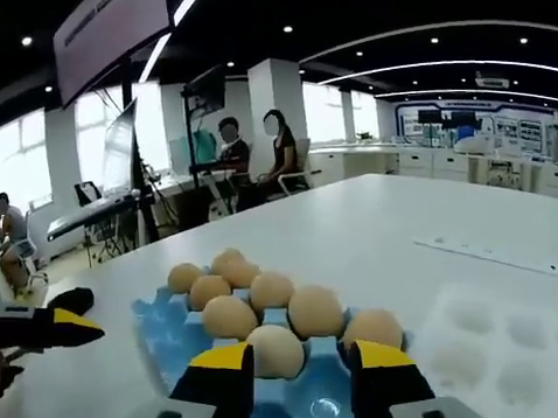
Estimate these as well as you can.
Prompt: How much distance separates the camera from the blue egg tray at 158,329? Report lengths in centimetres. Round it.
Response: 19 cm

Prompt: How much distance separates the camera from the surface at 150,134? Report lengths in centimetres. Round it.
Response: 398 cm

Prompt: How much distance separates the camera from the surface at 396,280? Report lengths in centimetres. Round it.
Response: 26 cm

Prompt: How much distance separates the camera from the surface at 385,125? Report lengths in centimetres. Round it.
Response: 588 cm

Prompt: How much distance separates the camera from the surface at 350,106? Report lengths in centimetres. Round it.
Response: 577 cm

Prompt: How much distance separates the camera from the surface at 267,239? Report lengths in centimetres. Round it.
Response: 45 cm

